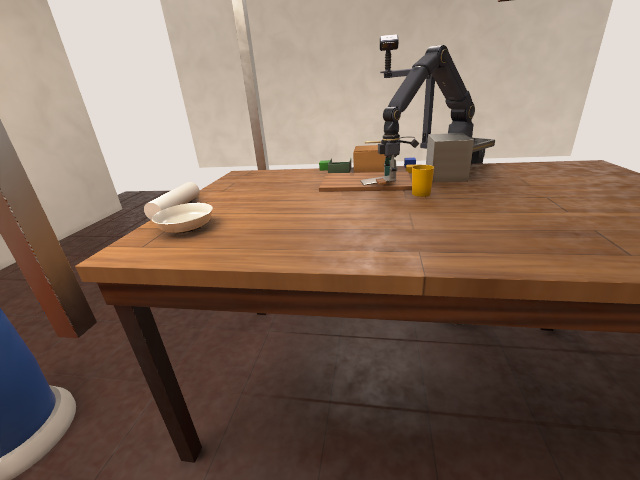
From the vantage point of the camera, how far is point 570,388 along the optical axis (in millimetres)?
1404

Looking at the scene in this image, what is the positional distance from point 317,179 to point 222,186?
43.0 centimetres

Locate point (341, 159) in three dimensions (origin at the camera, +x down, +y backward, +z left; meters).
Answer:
(-1.450, -5.712, -0.387)

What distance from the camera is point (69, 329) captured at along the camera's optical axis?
0.634 metres

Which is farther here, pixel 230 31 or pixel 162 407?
pixel 230 31

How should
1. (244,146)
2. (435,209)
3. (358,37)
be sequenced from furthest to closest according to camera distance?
1. (244,146)
2. (358,37)
3. (435,209)

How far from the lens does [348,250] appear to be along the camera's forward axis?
79.9 centimetres

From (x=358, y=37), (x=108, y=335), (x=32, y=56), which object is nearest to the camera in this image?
(x=108, y=335)

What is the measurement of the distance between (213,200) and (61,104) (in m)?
3.378

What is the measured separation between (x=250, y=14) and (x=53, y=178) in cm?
372.8

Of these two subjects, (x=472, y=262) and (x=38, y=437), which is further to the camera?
(x=38, y=437)

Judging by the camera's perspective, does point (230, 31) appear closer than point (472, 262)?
No

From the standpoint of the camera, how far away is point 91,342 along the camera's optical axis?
1.887 m

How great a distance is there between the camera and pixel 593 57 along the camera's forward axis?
4500mm

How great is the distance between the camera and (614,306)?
65.3cm

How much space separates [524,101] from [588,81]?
83.8 cm

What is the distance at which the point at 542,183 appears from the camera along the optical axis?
1166 millimetres

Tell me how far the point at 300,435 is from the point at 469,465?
0.640 metres

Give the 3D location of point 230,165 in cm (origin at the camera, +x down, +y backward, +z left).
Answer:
(-143.5, -610.8, 172.3)

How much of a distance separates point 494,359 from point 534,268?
1.128 metres

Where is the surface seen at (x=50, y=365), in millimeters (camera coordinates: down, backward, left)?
(689, -1742, 1480)

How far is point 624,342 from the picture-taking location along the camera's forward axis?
1615mm

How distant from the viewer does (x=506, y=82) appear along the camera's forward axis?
4.799 metres
